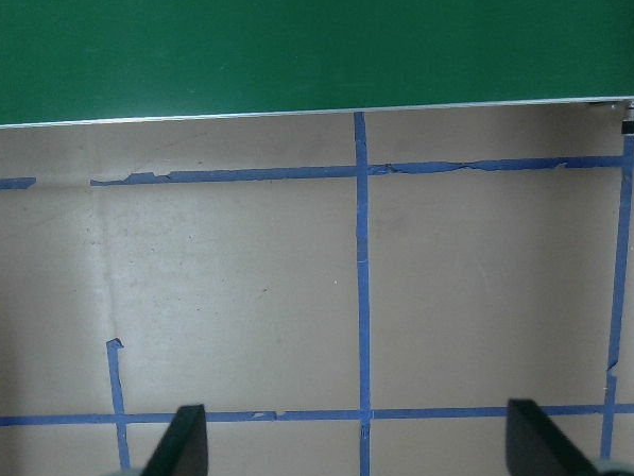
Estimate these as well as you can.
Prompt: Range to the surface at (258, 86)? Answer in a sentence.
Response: From the viewpoint of this photo, the surface at (258, 86) is 0.369 metres away.

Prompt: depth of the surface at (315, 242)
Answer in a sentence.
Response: The surface at (315, 242) has a depth from the camera of 0.462 metres.

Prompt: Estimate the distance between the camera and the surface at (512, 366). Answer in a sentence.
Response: In this image, the depth of the surface at (512, 366) is roughly 0.479 metres.

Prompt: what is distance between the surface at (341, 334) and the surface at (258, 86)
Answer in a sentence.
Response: The distance separating the surface at (341, 334) and the surface at (258, 86) is roughly 0.244 metres.

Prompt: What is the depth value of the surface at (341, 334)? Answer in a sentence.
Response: The surface at (341, 334) sits 0.477 metres from the camera.

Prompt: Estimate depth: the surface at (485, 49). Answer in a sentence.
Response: The surface at (485, 49) is at a depth of 0.362 metres.

